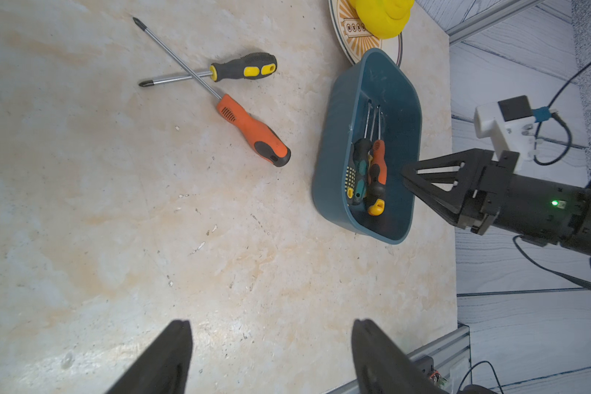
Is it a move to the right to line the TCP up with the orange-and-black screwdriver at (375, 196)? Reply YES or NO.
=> YES
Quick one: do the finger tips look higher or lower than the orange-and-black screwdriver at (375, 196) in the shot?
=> In the shot, the finger tips appear lower than the orange-and-black screwdriver at (375, 196).
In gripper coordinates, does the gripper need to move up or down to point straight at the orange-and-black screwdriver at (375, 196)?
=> Go down.
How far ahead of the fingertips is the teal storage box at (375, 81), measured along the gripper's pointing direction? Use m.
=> Still 0.363 m.
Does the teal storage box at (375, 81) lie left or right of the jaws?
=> Easy: right.
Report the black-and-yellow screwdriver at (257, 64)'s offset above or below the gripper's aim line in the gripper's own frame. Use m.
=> It's 0.074 m up in the gripper's frame.
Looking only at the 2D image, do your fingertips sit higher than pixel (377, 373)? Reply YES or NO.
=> YES.
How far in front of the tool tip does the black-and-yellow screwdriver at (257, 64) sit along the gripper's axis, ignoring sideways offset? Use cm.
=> 24.4 cm along the approach axis.
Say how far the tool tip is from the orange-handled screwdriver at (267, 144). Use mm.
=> 203 mm away.
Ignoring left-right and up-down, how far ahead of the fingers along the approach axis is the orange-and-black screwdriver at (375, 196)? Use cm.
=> About 25.6 cm.
